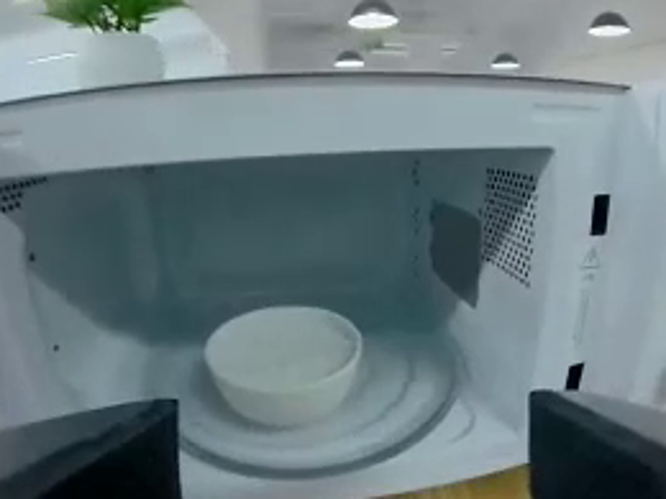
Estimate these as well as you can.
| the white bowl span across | 9.6 cm |
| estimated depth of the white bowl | 23.3 cm |
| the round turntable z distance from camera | 23.4 cm |
